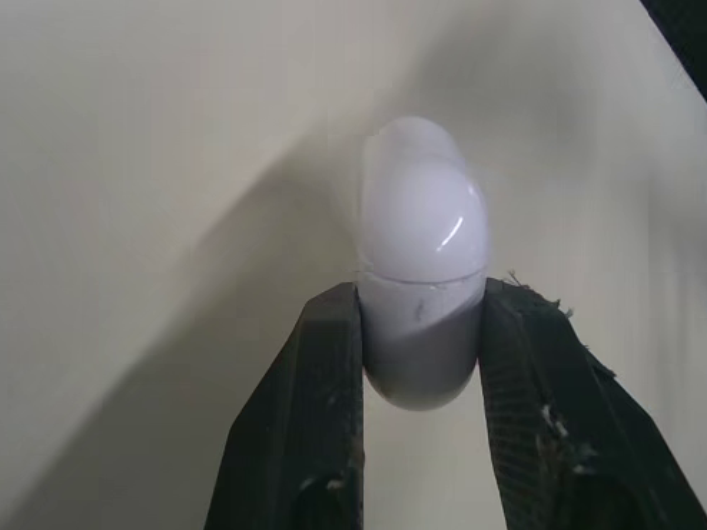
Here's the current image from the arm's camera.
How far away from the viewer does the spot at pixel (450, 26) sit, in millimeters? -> around 235 mm
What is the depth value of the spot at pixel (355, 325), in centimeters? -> around 7.7 cm
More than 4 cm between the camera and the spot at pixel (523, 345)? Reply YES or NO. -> YES
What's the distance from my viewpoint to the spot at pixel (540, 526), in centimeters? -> around 6.5 cm
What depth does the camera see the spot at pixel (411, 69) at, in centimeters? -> around 20.1 cm
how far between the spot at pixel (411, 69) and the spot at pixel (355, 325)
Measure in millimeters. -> around 148 mm
